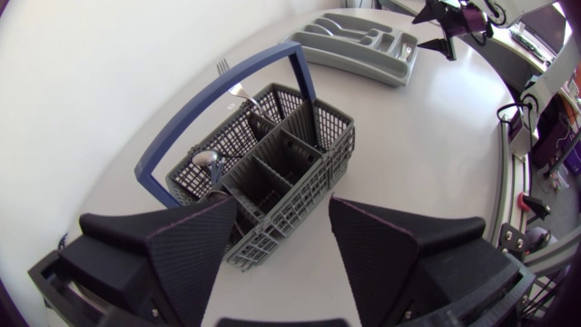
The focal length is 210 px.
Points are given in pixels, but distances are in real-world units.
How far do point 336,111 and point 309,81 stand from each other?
51 millimetres

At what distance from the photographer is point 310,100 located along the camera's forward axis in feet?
0.879

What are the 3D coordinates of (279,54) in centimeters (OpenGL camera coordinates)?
(-0.3, 9.3, -18.9)

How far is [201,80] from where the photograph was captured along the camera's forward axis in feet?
2.025

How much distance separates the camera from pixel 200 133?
464 mm

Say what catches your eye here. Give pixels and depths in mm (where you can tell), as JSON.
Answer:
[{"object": "grey plastic organizer tray", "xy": [354, 41]}, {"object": "blue handle", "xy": [302, 73], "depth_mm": 229}]

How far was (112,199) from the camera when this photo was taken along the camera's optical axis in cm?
41.2

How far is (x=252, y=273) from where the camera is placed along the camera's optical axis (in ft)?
0.863

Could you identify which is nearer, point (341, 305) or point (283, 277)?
point (341, 305)

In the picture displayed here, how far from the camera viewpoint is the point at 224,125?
282mm

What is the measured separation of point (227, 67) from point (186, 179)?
0.172 m

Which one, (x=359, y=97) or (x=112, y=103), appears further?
(x=112, y=103)

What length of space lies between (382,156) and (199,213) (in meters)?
0.329

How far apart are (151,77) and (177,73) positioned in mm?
97

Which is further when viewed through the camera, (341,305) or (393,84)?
(393,84)

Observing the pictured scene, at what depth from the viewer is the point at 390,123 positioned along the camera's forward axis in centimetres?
36.1

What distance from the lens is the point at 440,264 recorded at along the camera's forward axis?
0.032 metres

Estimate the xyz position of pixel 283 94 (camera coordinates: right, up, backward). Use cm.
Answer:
(0.2, 8.3, -31.4)
